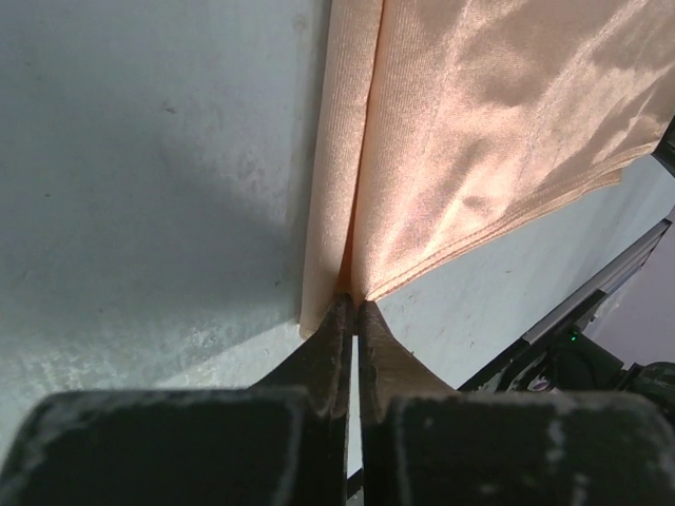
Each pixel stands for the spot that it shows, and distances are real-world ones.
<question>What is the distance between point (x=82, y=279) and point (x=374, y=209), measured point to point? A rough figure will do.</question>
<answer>7 centimetres.</answer>
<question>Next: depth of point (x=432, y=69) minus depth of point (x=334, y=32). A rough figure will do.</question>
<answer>2 centimetres.</answer>
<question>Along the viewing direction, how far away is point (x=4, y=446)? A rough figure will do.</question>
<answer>10 centimetres.</answer>
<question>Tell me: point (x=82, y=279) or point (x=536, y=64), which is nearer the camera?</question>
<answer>Point (x=82, y=279).</answer>
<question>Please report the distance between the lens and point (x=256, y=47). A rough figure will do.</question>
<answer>9 centimetres.</answer>
